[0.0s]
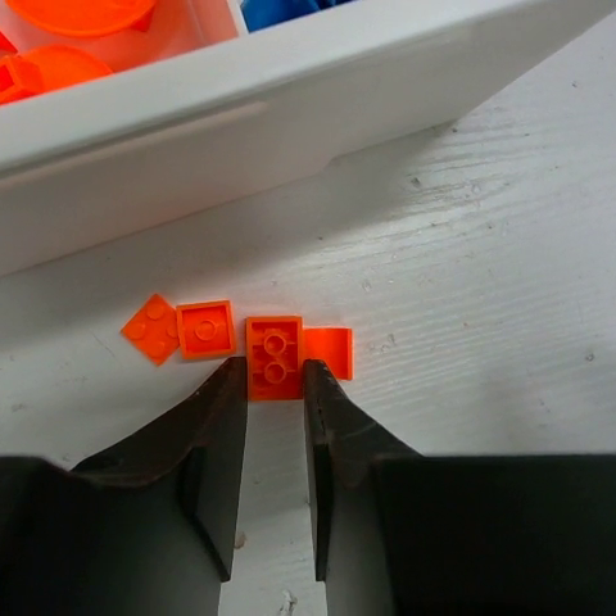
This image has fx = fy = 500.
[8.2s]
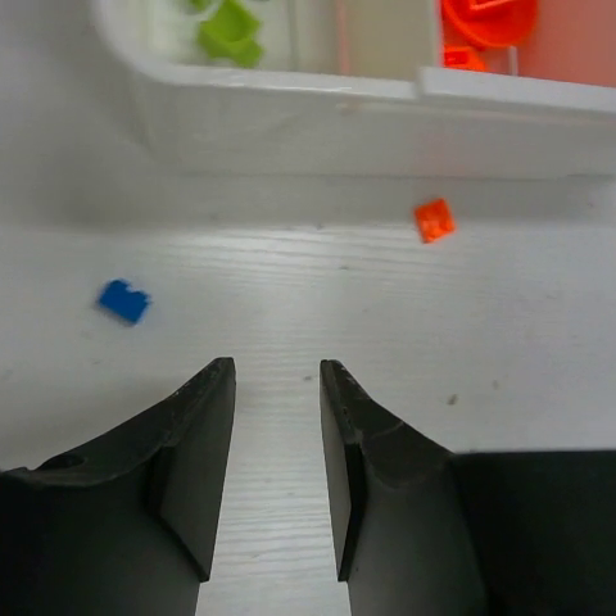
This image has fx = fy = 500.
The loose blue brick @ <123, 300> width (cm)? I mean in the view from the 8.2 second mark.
1.6 cm
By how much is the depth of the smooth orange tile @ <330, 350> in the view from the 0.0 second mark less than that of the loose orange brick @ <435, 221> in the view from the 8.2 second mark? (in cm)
6.8 cm
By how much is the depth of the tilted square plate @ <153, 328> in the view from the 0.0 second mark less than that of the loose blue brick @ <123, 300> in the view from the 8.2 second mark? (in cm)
2.6 cm
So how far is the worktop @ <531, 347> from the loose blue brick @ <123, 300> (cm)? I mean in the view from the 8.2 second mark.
18.6 cm
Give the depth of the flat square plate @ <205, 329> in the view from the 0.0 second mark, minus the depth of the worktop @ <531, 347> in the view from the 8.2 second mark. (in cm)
-9.0 cm
